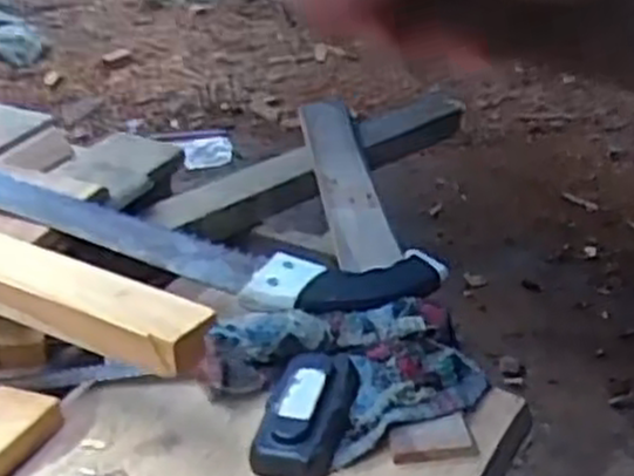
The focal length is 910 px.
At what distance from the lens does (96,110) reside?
2.746 m

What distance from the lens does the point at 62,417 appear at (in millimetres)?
609

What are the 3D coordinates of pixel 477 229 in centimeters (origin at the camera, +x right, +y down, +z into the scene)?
(38.1, -2.1, 214.9)

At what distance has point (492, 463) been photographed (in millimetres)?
583

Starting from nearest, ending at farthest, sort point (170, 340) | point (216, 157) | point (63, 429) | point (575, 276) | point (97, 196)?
point (170, 340)
point (63, 429)
point (97, 196)
point (575, 276)
point (216, 157)

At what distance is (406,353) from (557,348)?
1.151 m

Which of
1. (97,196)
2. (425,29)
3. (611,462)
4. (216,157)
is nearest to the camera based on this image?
(425,29)

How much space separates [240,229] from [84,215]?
0.598ft

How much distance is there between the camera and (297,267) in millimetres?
697

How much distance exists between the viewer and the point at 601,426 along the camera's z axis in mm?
1519

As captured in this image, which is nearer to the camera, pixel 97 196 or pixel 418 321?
pixel 418 321

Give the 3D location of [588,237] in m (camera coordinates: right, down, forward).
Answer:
(0.629, -0.001, 2.078)

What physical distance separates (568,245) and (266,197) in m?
1.330

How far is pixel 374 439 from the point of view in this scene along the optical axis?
1.921 feet

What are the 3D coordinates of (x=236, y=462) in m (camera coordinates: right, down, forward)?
(-0.052, 0.145, 0.584)

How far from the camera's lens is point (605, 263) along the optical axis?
196.3 cm

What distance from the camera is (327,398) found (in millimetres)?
596

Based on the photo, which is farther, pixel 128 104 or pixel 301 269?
pixel 128 104

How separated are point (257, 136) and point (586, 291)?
1.145 meters

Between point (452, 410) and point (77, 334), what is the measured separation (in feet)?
0.818

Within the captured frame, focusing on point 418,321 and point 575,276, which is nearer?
point 418,321

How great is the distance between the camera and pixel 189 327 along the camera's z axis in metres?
0.548

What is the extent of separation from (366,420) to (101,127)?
2.252 meters
